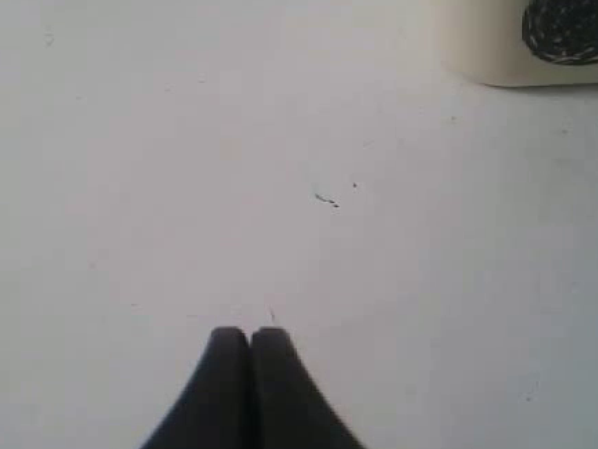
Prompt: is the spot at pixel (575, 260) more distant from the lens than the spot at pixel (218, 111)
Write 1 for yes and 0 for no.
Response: 0

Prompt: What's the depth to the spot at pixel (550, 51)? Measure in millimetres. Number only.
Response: 339

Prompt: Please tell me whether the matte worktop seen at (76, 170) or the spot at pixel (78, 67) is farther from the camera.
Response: spot at pixel (78, 67)

